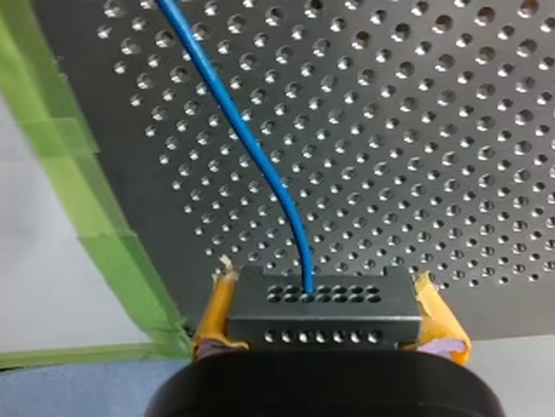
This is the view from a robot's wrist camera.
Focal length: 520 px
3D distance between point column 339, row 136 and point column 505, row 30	4 inches.
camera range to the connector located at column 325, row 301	4 inches.
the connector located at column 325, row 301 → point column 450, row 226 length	10 inches.
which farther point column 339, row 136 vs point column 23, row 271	Point column 23, row 271.
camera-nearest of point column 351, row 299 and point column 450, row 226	Point column 351, row 299.
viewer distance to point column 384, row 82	11 inches.
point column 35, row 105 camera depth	13 inches.
